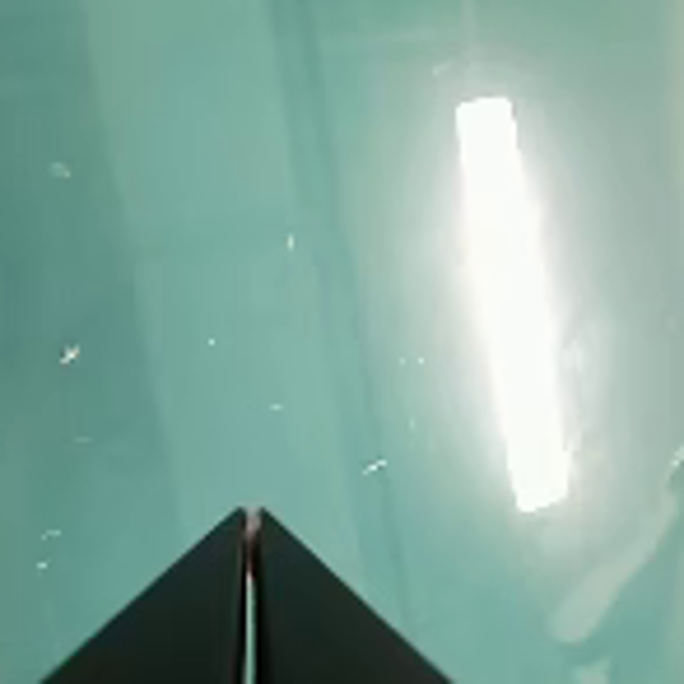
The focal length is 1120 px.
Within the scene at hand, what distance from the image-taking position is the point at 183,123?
1.288 feet

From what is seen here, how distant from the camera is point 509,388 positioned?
18.45 inches

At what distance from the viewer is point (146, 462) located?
1.272 ft

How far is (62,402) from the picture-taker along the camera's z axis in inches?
14.58

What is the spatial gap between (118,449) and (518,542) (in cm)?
18.6

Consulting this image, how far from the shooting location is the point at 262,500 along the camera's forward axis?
0.411m

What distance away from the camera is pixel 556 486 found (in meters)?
0.486

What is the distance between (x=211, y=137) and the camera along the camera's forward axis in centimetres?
39.8

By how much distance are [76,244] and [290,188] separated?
8.6cm

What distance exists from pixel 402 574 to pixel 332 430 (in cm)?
6.9

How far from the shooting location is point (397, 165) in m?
0.437

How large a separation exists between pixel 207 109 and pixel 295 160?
0.039 m

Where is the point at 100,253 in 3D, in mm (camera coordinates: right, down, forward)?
(-82, -30, 374)

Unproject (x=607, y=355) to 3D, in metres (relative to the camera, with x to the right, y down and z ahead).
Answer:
(0.114, 0.006, 0.494)

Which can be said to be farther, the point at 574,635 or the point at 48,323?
the point at 574,635

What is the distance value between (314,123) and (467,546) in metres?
0.183

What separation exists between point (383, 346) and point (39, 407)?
0.450 feet

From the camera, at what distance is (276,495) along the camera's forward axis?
415 millimetres

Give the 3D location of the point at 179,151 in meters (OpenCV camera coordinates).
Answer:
(-0.057, -0.067, 0.392)
